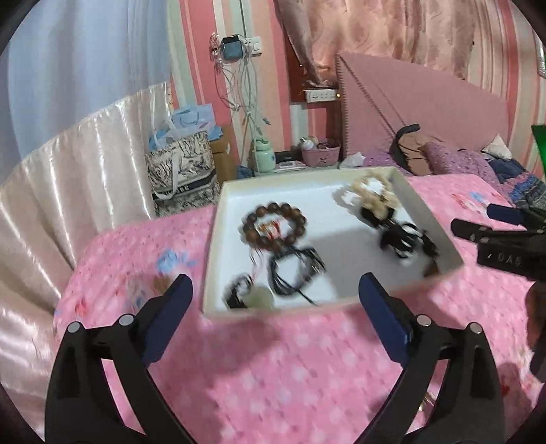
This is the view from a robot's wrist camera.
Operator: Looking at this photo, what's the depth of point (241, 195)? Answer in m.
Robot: Estimated at 0.386 m.
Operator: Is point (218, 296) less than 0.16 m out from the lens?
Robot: no
